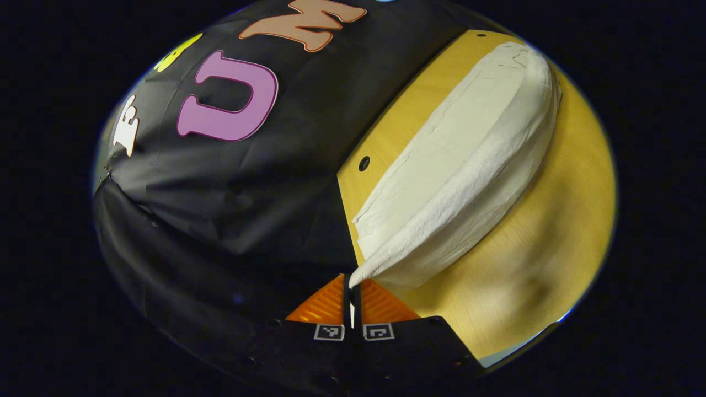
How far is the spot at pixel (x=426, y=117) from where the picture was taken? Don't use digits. thirty-nine centimetres
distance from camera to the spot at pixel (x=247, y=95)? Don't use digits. forty centimetres
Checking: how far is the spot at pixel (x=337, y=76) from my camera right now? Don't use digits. forty-six centimetres
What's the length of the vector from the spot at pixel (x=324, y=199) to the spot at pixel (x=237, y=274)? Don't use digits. fifty-eight centimetres
